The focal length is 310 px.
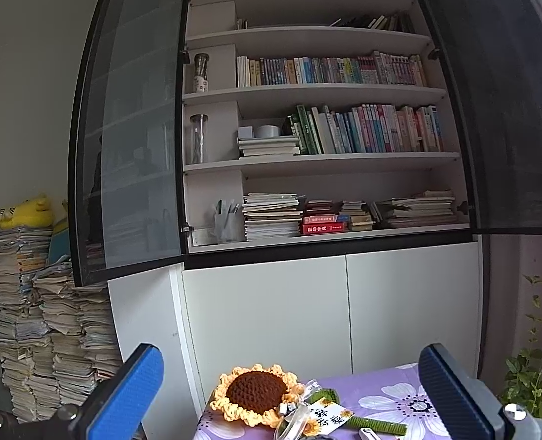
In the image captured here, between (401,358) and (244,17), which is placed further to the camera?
(244,17)

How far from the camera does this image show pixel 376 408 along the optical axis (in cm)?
52.2

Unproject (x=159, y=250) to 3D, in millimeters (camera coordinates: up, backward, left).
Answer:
(-74, -775, 298)

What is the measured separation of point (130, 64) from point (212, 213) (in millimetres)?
556

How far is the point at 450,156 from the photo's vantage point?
968 mm

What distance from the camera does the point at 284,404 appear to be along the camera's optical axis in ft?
1.696

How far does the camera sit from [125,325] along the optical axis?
2.809ft

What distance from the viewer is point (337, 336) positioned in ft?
2.980

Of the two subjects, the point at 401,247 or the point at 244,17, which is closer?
the point at 401,247

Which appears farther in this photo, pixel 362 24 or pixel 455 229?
pixel 362 24

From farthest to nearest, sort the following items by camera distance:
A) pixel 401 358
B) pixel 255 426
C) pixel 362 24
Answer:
pixel 362 24 → pixel 401 358 → pixel 255 426

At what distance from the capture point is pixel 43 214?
3.800ft

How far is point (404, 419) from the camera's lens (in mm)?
461

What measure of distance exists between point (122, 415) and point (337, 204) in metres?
1.109

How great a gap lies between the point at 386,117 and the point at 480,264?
0.669 metres

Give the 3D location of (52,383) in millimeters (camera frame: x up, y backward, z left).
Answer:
(-664, -942, 985)

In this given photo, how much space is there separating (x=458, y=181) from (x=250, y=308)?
2.900 ft

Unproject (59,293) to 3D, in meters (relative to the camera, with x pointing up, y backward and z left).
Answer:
(-0.252, -0.953, 0.826)

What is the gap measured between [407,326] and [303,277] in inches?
15.60

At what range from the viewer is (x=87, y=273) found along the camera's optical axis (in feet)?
1.498

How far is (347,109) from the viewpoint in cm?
114.7

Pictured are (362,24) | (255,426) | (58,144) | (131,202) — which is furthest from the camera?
(58,144)

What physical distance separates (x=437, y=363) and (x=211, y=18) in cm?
136.2
